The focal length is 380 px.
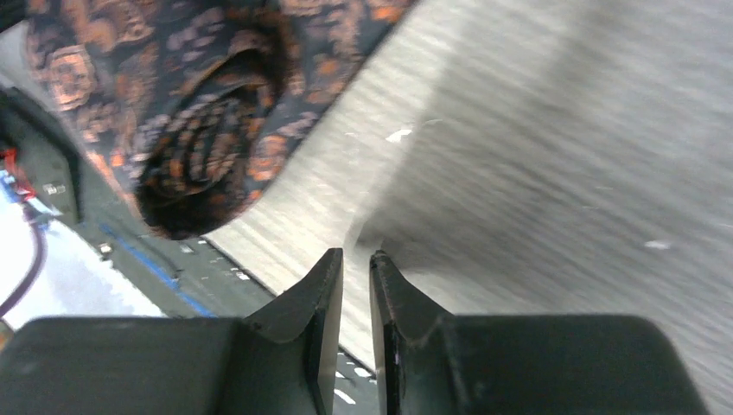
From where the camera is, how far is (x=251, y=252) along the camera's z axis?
7.67 inches

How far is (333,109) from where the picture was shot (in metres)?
0.132

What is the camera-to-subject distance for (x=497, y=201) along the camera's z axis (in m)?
0.116

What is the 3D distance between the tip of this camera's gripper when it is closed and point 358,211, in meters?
0.019

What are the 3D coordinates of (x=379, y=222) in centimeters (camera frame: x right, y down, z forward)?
(0.7, 0.4, 14.3)

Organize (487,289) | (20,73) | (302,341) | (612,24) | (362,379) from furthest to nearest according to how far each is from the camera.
(20,73) > (362,379) > (487,289) > (612,24) > (302,341)

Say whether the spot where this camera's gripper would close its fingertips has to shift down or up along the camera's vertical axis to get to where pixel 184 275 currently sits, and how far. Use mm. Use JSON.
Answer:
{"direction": "down", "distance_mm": 23}

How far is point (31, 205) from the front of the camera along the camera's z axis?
1.057ft

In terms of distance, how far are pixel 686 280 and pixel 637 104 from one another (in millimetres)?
50

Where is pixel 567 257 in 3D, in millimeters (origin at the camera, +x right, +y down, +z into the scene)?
(62, 14, 112)

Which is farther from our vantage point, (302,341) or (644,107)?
(644,107)

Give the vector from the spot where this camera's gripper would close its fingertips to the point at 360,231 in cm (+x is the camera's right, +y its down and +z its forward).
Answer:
(0.2, -1.0, 0.1)

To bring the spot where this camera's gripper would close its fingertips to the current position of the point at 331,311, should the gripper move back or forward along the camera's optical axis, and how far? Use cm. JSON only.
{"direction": "back", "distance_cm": 4.4}

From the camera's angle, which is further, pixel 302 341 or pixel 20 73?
pixel 20 73

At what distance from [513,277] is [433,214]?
0.033 metres

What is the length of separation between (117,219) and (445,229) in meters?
0.235

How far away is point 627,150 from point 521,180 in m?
0.027

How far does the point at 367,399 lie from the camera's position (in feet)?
0.644

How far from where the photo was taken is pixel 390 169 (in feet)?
0.428

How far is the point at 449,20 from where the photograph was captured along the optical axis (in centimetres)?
10.1

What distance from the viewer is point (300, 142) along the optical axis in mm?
143

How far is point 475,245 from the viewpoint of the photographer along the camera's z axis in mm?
126

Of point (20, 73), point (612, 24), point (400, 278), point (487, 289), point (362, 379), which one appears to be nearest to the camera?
point (612, 24)

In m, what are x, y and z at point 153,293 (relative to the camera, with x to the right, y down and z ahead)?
(-0.154, 0.060, 0.274)

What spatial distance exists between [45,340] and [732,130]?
12.4 centimetres

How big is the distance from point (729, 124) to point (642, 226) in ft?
0.096

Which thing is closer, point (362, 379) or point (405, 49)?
point (405, 49)
